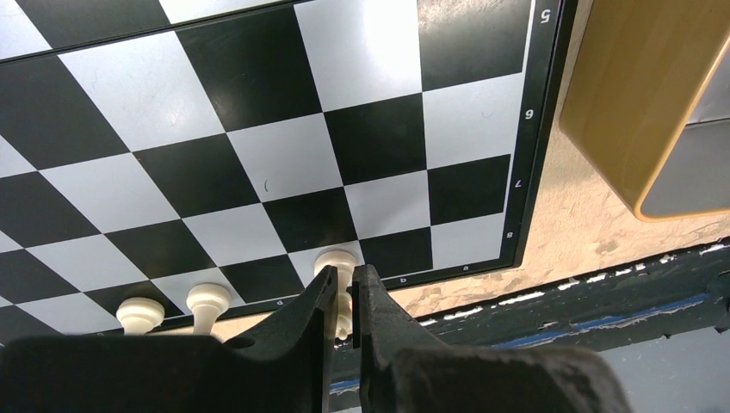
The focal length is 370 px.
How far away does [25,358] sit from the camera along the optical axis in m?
0.032

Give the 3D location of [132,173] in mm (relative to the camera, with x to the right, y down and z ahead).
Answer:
(-80, -12, 123)

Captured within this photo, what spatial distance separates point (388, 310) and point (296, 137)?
0.063 metres

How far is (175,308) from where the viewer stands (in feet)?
0.591

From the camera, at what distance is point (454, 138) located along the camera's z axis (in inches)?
5.06

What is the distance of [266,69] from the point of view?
0.104 meters

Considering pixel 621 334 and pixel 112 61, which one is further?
pixel 621 334

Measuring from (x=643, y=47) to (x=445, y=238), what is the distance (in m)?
0.097

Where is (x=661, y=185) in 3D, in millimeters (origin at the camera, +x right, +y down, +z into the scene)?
(101, -9, 128)

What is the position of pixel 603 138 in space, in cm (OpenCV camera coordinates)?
(7.8, -2.4, 12.2)

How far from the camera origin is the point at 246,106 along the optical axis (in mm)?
111

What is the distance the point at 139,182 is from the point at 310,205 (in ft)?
0.193

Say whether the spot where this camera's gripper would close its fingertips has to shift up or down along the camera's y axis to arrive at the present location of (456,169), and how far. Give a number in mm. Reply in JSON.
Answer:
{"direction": "up", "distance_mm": 40}

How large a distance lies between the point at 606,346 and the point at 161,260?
1.067 feet

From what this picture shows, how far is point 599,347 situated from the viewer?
0.967 ft

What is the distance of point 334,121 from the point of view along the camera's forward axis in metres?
0.118

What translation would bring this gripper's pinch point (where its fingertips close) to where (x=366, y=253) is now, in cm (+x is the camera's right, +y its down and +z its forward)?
(0.6, -0.6, 1.9)

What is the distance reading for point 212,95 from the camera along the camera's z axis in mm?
108

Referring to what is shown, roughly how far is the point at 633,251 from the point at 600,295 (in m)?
0.042

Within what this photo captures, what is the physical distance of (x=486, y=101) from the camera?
0.120 metres

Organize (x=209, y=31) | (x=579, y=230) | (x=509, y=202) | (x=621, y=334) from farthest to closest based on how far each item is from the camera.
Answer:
(x=621, y=334) → (x=579, y=230) → (x=509, y=202) → (x=209, y=31)

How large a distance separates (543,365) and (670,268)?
268mm

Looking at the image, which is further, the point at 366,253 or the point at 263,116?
the point at 366,253

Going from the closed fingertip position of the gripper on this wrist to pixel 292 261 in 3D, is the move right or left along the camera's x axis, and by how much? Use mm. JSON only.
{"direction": "left", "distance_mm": 27}

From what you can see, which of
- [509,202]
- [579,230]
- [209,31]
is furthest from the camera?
[579,230]

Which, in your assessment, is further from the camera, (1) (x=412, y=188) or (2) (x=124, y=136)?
(1) (x=412, y=188)

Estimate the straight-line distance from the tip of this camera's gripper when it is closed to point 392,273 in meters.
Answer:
0.037
